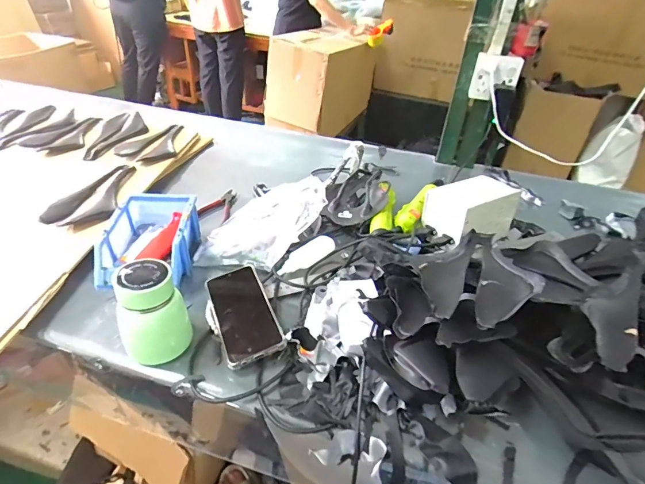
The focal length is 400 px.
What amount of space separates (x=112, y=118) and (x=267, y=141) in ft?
1.318

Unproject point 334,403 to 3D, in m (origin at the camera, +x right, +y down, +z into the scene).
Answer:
(0.014, 0.193, 0.476)

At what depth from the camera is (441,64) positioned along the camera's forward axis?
2.254 m

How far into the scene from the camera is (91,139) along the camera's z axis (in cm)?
96.8

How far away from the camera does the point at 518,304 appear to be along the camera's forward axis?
0.492 metres

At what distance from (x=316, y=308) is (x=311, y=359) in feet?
0.268

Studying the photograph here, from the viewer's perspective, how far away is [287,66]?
73.90 inches

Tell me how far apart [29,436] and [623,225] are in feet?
5.191

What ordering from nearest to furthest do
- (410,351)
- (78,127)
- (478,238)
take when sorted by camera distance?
(410,351)
(478,238)
(78,127)

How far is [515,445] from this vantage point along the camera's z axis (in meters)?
0.456

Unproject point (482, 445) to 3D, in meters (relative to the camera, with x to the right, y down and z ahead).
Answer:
(0.182, 0.231, 0.450)

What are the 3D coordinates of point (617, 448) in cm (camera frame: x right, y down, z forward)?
(31.7, 22.2, 42.7)

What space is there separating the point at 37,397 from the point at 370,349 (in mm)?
1204

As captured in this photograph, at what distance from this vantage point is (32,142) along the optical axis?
964 millimetres

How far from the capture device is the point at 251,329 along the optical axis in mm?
527

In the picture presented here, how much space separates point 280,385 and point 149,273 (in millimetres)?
208

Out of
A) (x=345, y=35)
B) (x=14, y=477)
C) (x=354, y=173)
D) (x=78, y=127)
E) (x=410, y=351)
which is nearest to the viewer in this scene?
(x=410, y=351)

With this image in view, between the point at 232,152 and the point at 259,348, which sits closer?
the point at 259,348

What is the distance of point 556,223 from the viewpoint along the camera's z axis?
0.857m

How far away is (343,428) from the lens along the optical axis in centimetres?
45.1

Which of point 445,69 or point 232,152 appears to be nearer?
point 232,152

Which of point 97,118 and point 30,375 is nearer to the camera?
point 97,118

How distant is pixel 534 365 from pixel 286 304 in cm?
34.8
